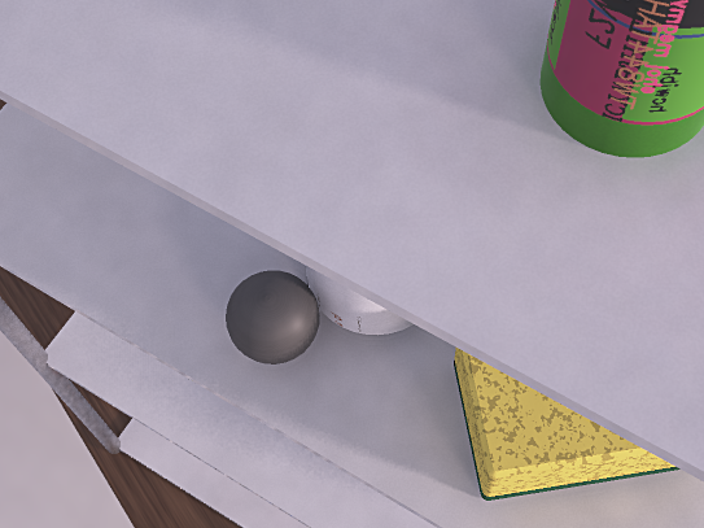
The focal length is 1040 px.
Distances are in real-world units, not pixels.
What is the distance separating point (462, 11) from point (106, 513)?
1529mm

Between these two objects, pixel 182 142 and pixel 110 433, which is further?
pixel 110 433

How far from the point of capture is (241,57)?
28.1 centimetres

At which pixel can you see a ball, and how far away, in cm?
(272, 317), 42.1 cm

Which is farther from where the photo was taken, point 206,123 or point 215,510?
point 215,510

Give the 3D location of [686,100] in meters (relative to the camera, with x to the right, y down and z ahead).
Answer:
(0.078, -0.038, 0.241)

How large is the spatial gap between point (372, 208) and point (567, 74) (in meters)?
0.057

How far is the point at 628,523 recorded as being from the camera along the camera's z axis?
417 millimetres

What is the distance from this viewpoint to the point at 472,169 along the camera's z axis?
263mm

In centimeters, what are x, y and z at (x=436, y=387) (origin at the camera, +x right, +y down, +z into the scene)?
(3.6, 5.3, 44.5)

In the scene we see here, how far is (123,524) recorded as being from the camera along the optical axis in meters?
1.667

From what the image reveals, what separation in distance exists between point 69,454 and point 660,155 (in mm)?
1595

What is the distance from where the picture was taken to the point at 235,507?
82.2 centimetres

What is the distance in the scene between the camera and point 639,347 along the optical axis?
9.45 inches

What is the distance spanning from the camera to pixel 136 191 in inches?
19.43

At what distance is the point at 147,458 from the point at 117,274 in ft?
1.320

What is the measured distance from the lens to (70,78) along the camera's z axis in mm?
280
